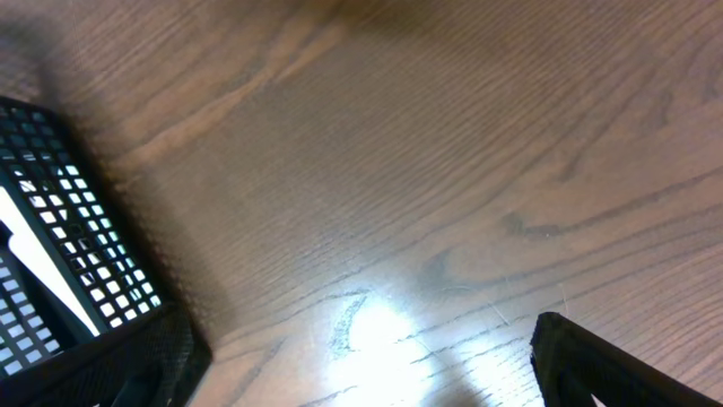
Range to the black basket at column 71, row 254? about 9.5 in
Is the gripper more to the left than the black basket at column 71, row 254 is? no
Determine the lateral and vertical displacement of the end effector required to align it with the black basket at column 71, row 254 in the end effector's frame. left: 7.5 in / down: 2.4 in
